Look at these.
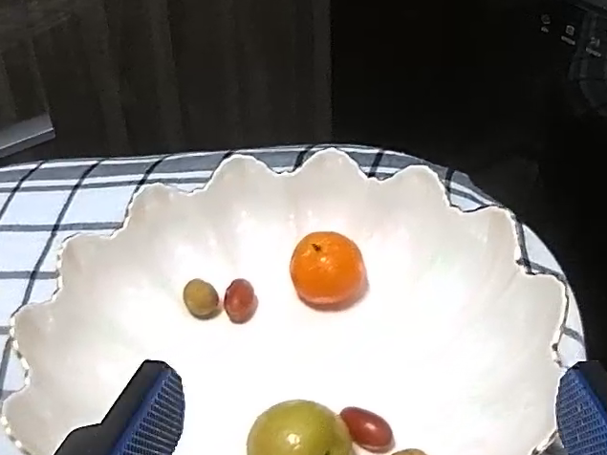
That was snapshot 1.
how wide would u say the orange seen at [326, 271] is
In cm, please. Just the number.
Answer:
4.6
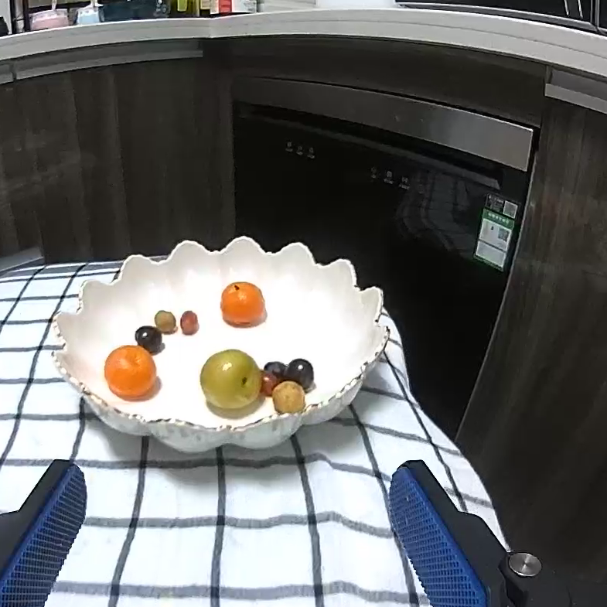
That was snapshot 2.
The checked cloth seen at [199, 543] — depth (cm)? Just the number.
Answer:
28.7
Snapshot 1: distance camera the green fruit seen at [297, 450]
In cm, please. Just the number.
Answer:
23.9
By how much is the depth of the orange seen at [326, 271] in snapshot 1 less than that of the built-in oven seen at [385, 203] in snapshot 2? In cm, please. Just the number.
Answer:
28.6
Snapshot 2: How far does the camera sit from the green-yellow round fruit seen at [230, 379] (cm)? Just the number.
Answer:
36.1
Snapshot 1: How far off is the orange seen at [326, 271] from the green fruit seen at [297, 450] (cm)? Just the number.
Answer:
12.8
